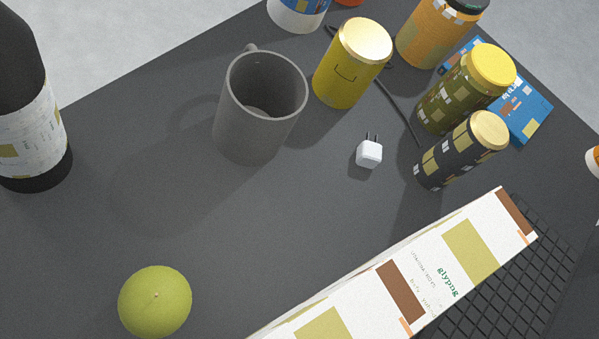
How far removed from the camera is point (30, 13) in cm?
137.0

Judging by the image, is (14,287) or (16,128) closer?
(16,128)

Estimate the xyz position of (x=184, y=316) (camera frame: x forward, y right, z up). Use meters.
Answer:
(0.400, -0.106, -0.135)

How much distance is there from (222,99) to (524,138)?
493mm

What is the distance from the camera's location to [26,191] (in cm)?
43.9

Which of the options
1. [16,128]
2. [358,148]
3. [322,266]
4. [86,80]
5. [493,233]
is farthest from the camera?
[86,80]

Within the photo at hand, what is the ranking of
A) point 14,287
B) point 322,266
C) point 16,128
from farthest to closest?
point 322,266 → point 14,287 → point 16,128

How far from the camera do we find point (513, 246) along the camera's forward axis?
37.3 centimetres

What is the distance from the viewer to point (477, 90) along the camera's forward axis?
0.551m

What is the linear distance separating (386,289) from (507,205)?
0.154 metres

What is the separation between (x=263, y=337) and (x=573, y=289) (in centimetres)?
73.3

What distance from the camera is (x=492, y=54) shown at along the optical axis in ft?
1.834

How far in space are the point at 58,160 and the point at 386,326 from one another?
343mm

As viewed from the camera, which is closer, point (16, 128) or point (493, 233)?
point (16, 128)

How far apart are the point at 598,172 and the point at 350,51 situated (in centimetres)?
49.9

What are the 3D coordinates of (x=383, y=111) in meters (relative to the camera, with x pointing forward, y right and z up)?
(0.641, 0.125, 0.086)

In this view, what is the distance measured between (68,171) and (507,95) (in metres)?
0.658

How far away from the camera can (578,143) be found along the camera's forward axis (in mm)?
746

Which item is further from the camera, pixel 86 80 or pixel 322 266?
pixel 86 80

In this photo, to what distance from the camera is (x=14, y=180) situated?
0.414m

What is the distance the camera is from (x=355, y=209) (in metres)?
0.555

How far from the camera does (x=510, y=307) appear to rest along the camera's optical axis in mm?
547

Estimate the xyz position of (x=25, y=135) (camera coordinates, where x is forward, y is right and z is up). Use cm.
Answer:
(35.6, -22.5, 2.8)
